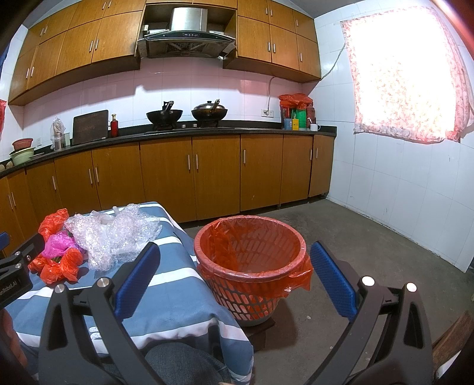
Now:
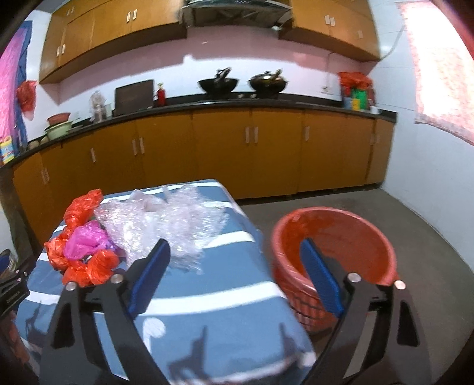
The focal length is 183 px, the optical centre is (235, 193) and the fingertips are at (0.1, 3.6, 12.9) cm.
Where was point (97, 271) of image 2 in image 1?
[67, 265]
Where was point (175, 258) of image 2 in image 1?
[122, 255]
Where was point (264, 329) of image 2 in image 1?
[183, 299]
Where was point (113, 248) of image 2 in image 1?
[79, 250]
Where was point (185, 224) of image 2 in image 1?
[128, 230]
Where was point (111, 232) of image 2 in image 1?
[77, 237]
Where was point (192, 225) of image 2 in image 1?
[134, 232]
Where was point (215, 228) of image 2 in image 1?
[151, 234]
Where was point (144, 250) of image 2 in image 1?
[100, 247]
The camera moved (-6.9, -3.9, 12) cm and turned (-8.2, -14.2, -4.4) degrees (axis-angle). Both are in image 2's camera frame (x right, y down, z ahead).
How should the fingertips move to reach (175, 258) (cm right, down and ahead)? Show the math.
Same point in image 1: (122, 255)
Lens distortion: too large to triangulate
Depth ≈ 27.9 cm
Right of the camera ≈ -10.1 cm
Down from the camera ≈ 10.9 cm
Offset = (right, down, depth) − fingertips = (-10.1, 10.9, 27.9) − (0.1, 3.6, 12.9) = (-10.2, 7.3, 15.0) cm
Between the fingers? no
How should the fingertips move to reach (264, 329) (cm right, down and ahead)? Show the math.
Same point in image 1: (183, 299)
Lens distortion: too large to triangulate
Depth ≈ 18.3 cm
Right of the camera ≈ 3.7 cm
Down from the camera ≈ 17.5 cm
Offset = (right, down, depth) − fingertips = (3.7, 17.5, 18.3) − (0.1, 3.6, 12.9) = (3.6, 13.9, 5.4) cm
Between the fingers? no
